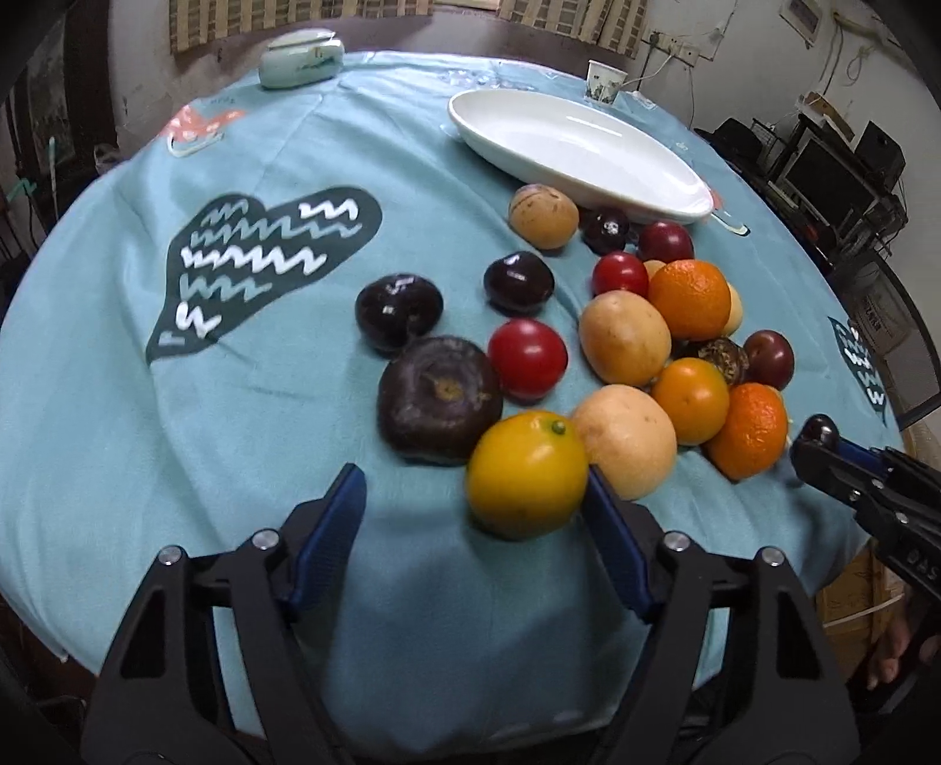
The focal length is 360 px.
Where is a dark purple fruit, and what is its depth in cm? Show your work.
Position in the image: (397, 309)
Edge pixels: (362, 331), (434, 285)
Size in pixels = √((434 - 362)² + (331 - 285)²) = 85 px
Real size ≈ 3.5 cm
Distance = focal length · real size / size in pixels = 360 · 3.5 / 85 = 14.8 cm
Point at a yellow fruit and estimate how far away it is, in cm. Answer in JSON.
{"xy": [527, 468], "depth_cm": 9.4}
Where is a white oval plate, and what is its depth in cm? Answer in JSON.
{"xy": [563, 145], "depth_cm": 30.1}
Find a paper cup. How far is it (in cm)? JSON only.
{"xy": [603, 83], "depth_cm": 44.3}
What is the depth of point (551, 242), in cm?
19.2
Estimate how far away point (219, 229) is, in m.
0.175
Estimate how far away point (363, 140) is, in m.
0.254
